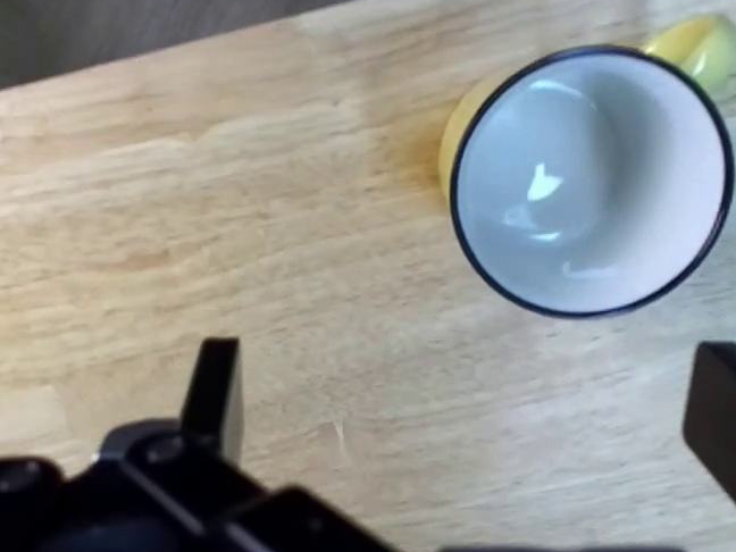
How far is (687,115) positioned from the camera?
0.300 metres

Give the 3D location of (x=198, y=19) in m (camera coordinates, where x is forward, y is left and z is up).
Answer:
(1.029, 0.213, 0.321)

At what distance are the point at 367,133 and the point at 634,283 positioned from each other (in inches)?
5.17

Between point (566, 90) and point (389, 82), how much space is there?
0.247 feet

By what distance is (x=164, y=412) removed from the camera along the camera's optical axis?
0.402m

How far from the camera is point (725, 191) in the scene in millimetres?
293

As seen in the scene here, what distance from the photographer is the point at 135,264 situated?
0.382 m

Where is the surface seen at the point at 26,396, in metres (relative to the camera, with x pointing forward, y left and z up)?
(0.397, 0.167, -0.059)

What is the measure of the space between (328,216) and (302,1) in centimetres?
72.4

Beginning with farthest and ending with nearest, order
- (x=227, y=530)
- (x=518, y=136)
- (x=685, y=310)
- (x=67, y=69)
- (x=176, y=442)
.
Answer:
(x=67, y=69)
(x=685, y=310)
(x=518, y=136)
(x=176, y=442)
(x=227, y=530)

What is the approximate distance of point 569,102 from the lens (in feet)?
1.189

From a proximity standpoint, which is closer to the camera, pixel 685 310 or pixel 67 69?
pixel 685 310

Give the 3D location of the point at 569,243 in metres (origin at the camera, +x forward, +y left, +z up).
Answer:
(0.372, -0.088, 0.014)

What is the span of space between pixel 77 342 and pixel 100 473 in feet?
0.960

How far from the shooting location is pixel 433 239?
38.4cm

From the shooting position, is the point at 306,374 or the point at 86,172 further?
the point at 306,374

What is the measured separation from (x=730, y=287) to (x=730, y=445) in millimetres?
269

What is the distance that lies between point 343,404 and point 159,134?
15.4 cm

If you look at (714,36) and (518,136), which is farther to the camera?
(518,136)

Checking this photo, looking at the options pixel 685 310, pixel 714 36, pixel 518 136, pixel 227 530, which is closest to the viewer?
pixel 227 530

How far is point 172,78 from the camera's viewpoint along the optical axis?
361 millimetres

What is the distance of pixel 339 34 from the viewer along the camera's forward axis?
0.360m

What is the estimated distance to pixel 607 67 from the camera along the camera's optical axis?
0.999ft
